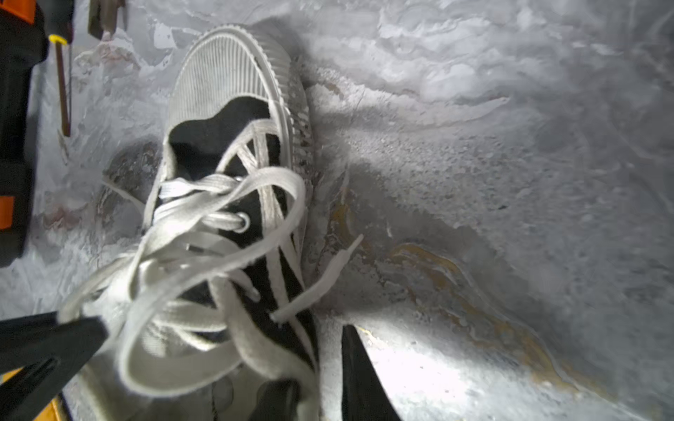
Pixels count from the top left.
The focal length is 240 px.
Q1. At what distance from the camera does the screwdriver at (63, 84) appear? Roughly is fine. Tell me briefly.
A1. Seen from the camera, the screwdriver at (63, 84) lies at a depth of 26 cm.

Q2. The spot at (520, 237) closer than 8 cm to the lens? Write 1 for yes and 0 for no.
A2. 0

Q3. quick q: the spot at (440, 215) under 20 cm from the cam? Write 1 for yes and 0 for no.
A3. 1

